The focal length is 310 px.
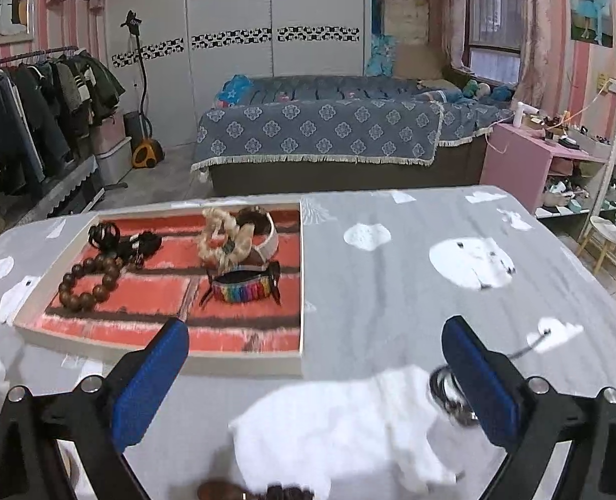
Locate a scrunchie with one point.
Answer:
(225,238)

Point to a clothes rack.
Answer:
(3, 116)

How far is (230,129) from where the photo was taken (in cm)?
138.8

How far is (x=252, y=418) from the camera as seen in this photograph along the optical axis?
0.676ft

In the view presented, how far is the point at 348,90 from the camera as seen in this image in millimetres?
2728

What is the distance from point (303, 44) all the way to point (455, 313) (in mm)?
3425

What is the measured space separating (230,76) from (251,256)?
3308 millimetres

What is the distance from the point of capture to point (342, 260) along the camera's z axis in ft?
1.155

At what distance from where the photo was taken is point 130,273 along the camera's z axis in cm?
34.3

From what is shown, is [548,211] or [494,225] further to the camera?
[548,211]

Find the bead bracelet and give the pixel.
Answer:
(89, 284)

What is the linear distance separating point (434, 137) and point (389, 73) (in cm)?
206.7

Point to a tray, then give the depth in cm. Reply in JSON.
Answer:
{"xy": [253, 363], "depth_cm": 22.2}

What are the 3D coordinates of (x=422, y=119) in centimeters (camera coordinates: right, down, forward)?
(61.7, -70.1, 148.0)

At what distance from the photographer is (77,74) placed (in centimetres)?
147.8

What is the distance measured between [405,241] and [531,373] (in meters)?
0.222

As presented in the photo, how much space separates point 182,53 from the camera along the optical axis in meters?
2.673

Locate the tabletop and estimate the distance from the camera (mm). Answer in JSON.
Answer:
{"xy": [388, 275], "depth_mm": 324}

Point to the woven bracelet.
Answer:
(243, 288)

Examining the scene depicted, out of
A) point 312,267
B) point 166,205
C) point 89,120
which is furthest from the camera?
point 89,120

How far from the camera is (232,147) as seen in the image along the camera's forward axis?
1.437 metres

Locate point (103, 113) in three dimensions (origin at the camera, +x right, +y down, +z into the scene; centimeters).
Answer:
(-164.6, -106.5, 189.8)
